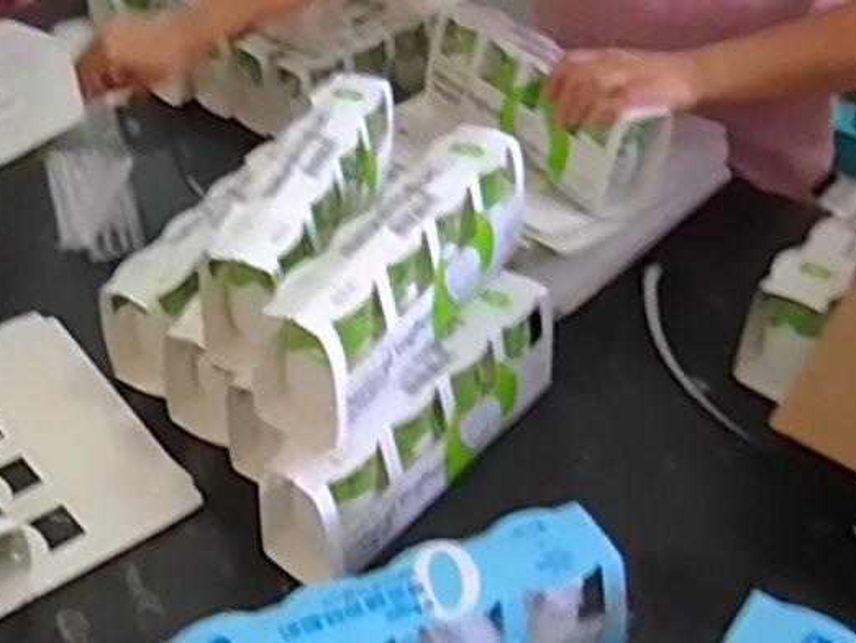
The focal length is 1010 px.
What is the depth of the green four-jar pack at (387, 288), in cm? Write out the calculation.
Endpoints: (518, 143), (257, 414)
Actual size ~ 26.5 cm
Size in the image = sqrt((518 - 257)**2 + (414 - 143)**2) = 376 px
Distance = focal length * actual size / size in the image = 1010 * 26.5 / 376 = 71.2 cm
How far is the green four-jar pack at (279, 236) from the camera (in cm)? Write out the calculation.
Endpoints: (390, 85), (205, 341)
Actual size ~ 23.8 cm
Size in the image = sqrt((390 - 205)**2 + (341 - 85)**2) = 316 px
Distance = focal length * actual size / size in the image = 1010 * 23.8 / 316 = 76.1 cm
